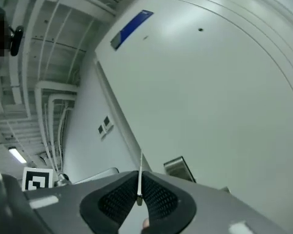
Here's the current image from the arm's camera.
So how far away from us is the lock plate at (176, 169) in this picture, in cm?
25.1cm
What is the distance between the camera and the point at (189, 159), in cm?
24.5cm
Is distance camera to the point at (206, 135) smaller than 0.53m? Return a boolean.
True
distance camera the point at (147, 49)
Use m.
0.339m
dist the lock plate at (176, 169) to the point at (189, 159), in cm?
5.1cm
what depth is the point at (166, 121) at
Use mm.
290mm
